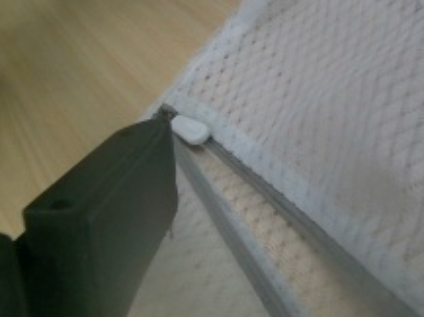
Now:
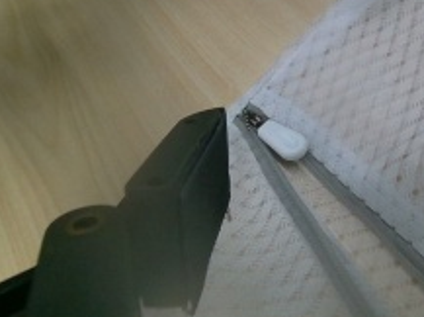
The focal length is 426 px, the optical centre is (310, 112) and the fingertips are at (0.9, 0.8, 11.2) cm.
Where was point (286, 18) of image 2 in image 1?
[195, 32]
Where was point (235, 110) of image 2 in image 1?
[152, 110]
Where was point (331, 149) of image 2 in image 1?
[227, 132]
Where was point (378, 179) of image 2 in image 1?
[265, 153]
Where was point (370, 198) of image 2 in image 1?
[263, 172]
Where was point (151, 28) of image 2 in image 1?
[82, 49]
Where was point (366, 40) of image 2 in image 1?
[256, 44]
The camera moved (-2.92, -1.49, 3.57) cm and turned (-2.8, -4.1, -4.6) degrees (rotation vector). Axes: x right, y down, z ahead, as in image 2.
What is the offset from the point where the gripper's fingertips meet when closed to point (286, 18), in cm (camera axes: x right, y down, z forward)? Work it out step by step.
In image 1: (195, 32)
Lens distortion: small
With the camera's turn undone = (195, 32) rotated by (2.8, 4.1, 4.6) degrees = (234, 4)
Parallax in x = 234 - 286 = -52 px
Pixels from centre = 234 - 310 = -76 px
Depth = (focal length * move right - pixels from centre * move ahead) / parallax = (426 * (-2.92) - (-76) * 3.57) / (-52) = (-1243.92 - (-271.32)) / (-52) = -972.6 / (-52) = 18.7 cm
Right of the camera = (x - centre x) * depth / focal length = (286 - 310) * 18.7 / 426 = -1.1 cm
Down from the camera = (y - centre y) * depth / focal length = (18 - 112) * 18.7 / 426 = -4.1 cm
Offset = (right, down, depth) - fingertips = (-1.1, -4.1, 18.7) - (0.9, 0.8, 11.2) = (-2.0, -4.9, 7.5) cm
If I closed now, would that point be between the fingertips? no
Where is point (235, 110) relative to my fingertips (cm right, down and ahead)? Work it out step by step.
In image 1: (152, 110)
Lens distortion: small
With the camera's turn undone = (152, 110) rotated by (2.8, 4.1, 4.6) degrees = (187, 78)
Parallax in x = 187 - 235 = -48 px
Pixels from centre = 187 - 310 = -123 px
Depth = (focal length * move right - pixels from centre * move ahead) / parallax = (426 * (-2.92) - (-123) * 3.57) / (-48) = (-1243.92 - (-439.11)) / (-48) = -804.81 / (-48) = 16.8 cm
Right of the camera = (x - centre x) * depth / focal length = (235 - 310) * 16.8 / 426 = -3.0 cm
Down from the camera = (y - centre y) * depth / focal length = (110 - 112) * 16.8 / 426 = -0.1 cm
Offset = (right, down, depth) - fingertips = (-3.0, -0.1, 16.8) - (0.9, 0.8, 11.2) = (-3.9, -0.9, 5.6) cm
If I closed now, would that point be between the fingertips? no
